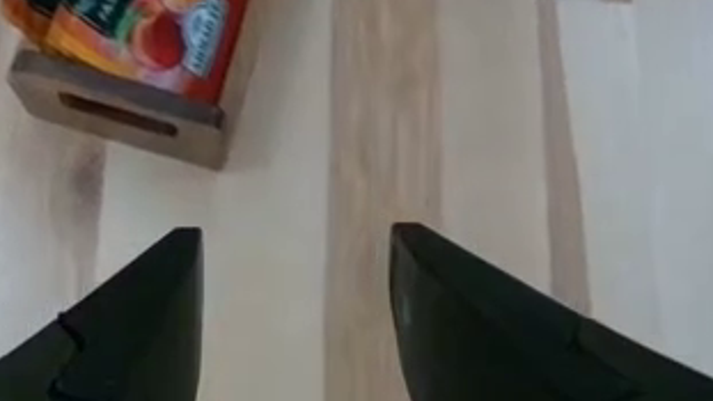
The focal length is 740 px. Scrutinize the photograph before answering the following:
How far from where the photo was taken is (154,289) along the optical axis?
82 millimetres

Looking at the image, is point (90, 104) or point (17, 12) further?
point (90, 104)

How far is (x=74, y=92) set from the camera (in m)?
0.222

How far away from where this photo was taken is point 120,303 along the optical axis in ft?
0.255

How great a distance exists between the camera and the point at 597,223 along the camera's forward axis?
321 millimetres

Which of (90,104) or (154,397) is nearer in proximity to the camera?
(154,397)

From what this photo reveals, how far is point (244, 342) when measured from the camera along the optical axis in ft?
0.921

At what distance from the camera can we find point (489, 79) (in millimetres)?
321

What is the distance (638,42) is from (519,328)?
0.964ft

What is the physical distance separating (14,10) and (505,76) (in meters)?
0.199

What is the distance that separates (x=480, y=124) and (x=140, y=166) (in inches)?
5.48

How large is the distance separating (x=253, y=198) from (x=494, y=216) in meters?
0.097

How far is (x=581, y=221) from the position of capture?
31.9 cm

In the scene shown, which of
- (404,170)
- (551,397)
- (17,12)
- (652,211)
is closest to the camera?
(551,397)

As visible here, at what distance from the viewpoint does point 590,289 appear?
1.036ft

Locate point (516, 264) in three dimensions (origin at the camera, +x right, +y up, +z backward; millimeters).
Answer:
(61, -24, -310)

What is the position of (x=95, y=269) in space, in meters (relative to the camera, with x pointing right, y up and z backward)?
(-0.098, -0.026, -0.271)

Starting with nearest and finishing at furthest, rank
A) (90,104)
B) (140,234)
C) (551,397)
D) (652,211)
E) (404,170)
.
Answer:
(551,397) → (90,104) → (140,234) → (404,170) → (652,211)

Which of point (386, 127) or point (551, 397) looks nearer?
point (551, 397)

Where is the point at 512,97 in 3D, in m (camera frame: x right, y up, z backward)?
(0.064, 0.044, -0.322)

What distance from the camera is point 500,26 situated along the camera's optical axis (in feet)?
1.069

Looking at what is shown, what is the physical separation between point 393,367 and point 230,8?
147 millimetres

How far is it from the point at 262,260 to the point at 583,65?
0.161 metres
